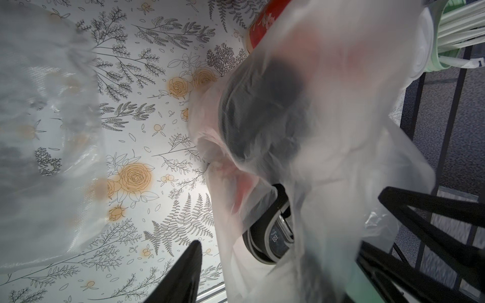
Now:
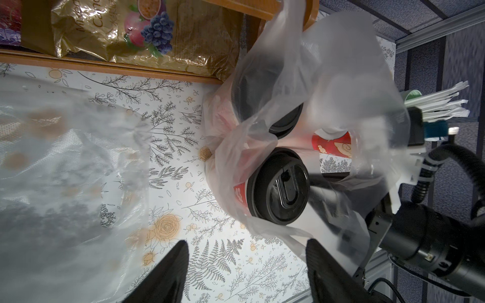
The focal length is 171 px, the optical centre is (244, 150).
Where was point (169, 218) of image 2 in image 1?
[137, 168]
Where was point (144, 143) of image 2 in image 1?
[86, 68]
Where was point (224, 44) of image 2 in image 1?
out of view
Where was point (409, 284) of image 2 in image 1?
[406, 238]
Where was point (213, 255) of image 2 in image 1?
[197, 210]
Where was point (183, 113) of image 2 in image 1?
[139, 28]
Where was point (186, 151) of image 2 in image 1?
[149, 83]
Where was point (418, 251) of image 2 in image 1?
moved
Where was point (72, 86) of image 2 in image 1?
out of view
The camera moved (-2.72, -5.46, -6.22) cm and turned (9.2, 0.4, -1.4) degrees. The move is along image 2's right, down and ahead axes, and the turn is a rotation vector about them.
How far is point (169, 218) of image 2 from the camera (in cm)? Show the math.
In image 1: (137, 168)
Lens distortion: small
Without the rotation = (137, 168) rotated by (-9.2, -0.4, 1.4) degrees = (131, 194)
Shift in x = 131 - 169 = -38 px
Pixels from centre = 131 - 244 = -113 px
Depth = (focal length * move right - pixels from centre * move ahead) / shift = (171 * (-2.72) - (-113) * (-6.22)) / (-38) = (-465.12 - 702.86) / (-38) = -1167.98 / (-38) = 30.7 cm
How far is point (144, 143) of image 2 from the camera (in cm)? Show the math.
In image 1: (86, 68)
Lens distortion: small
Without the rotation = (86, 68) rotated by (-9.2, -0.4, 1.4) degrees = (95, 96)
Shift in x = 95 - 144 = -49 px
Pixels from centre = 95 - 244 = -149 px
Depth = (focal length * move right - pixels from centre * move ahead) / shift = (171 * (-2.72) - (-149) * (-6.22)) / (-49) = (-465.12 - 926.78) / (-49) = -1391.9 / (-49) = 28.4 cm
